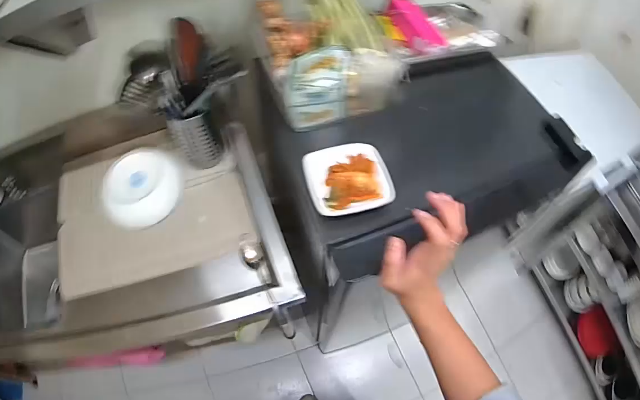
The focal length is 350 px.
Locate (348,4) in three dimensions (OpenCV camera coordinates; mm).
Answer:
(47, -315, 495)

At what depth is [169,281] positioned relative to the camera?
73.4 centimetres

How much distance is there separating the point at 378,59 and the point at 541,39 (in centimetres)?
123.2

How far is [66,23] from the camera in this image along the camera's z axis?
0.522 meters

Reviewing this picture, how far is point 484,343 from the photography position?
1.417m

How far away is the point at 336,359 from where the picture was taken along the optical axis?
131.6 cm

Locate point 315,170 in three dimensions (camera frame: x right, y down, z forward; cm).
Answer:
(-0.6, -4.0, 46.7)

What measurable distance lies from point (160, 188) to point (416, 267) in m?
0.600

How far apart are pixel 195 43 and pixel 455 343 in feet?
2.372

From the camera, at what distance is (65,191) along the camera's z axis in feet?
2.384

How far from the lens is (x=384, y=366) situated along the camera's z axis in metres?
1.339

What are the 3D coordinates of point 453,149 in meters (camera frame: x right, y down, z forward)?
(0.275, -0.099, 0.673)

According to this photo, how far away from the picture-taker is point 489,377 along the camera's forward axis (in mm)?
376

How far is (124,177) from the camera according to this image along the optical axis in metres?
0.731

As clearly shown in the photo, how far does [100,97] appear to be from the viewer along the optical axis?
744mm

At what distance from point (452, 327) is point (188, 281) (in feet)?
1.866
